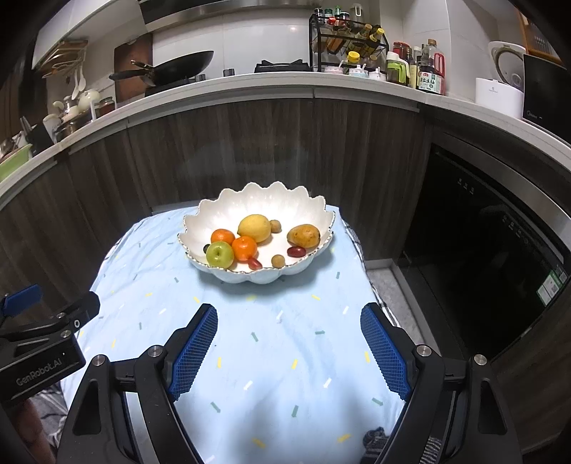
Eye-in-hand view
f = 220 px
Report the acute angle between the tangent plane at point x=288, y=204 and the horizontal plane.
About 47°.

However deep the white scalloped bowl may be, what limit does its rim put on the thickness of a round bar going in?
About 269 mm.

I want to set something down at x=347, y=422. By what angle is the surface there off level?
About 0°.

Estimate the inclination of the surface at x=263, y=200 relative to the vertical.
About 44°.

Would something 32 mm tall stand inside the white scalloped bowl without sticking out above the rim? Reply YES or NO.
YES.

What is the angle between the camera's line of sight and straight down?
About 54°.

